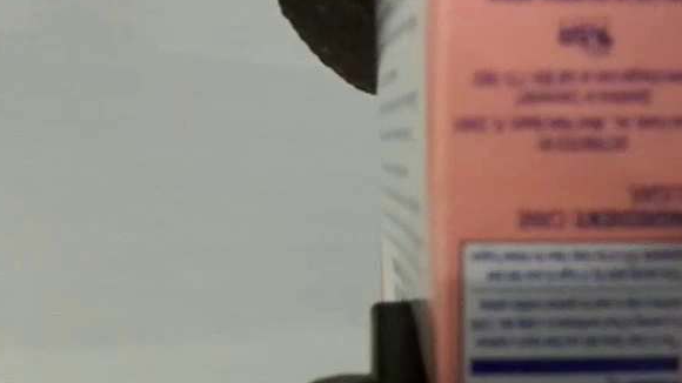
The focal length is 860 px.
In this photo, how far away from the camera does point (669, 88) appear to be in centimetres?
11.8

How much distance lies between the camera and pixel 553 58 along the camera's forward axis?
0.117m

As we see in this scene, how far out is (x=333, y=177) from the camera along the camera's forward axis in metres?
0.586

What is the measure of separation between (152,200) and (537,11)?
40.9 cm

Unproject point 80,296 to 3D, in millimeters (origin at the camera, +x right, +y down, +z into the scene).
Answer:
(-145, 59, 477)

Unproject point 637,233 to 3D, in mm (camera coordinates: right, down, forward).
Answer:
(41, 6, 119)

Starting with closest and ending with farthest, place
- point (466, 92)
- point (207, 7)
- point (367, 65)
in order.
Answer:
point (466, 92), point (367, 65), point (207, 7)

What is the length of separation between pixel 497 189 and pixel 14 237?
0.387m

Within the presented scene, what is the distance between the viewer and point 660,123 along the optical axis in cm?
11.8

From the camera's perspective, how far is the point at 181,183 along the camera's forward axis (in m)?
0.513

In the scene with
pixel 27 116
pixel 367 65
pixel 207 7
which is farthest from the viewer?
pixel 207 7

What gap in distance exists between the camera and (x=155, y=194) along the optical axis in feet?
1.648

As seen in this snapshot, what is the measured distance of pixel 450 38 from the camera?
4.58 inches

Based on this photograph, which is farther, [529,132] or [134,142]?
[134,142]

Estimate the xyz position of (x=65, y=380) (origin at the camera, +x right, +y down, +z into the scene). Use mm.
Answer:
(-154, 105, 474)

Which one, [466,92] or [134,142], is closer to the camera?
[466,92]

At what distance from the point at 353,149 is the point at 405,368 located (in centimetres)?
46.1

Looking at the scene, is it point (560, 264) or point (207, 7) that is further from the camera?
point (207, 7)

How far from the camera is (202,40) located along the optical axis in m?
0.516

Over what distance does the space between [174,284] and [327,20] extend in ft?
0.960

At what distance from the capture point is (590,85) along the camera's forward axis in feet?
0.385

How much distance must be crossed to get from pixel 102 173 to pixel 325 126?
15.8 centimetres

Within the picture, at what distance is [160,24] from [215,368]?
0.210 meters
